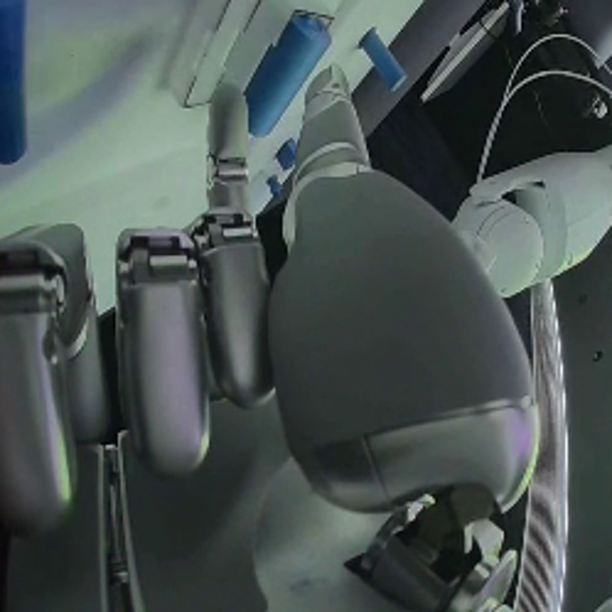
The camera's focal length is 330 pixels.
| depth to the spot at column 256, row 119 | 0.158m |
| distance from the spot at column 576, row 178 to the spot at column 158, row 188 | 0.414m |
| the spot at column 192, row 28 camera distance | 0.106m |
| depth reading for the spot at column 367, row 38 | 0.216m |
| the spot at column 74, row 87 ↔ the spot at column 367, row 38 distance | 0.213m |
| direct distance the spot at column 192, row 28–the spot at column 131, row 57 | 0.027m |
